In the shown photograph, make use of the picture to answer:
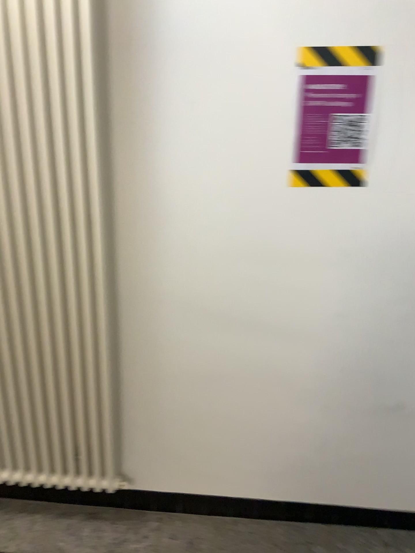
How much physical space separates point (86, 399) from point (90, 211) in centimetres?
65

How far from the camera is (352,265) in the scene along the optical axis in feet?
4.79

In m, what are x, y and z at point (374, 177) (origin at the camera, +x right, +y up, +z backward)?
(0.50, 0.28, -1.37)

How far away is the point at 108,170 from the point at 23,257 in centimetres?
37

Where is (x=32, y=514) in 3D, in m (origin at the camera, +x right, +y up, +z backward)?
(-0.67, -0.93, -1.76)

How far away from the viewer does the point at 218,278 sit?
4.88 feet

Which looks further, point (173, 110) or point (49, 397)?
point (49, 397)

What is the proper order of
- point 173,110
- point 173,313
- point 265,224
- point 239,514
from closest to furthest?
point 173,110, point 265,224, point 173,313, point 239,514

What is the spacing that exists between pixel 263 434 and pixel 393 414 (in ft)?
1.52

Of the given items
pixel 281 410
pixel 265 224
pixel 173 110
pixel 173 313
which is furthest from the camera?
pixel 281 410

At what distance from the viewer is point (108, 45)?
1.27 m

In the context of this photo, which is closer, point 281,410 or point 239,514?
point 281,410

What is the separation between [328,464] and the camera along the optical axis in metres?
1.71

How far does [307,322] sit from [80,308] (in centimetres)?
74

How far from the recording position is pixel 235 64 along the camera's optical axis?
1.27m

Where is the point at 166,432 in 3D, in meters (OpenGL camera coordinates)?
(-0.15, -0.59, -1.70)

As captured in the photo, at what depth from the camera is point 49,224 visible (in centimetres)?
138

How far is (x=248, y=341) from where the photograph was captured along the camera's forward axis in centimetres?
156

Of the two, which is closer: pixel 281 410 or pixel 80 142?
pixel 80 142

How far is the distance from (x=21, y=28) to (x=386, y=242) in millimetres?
1194

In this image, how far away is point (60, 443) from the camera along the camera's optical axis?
5.41 feet

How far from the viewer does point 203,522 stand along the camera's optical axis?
1737 mm

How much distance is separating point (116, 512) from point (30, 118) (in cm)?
144
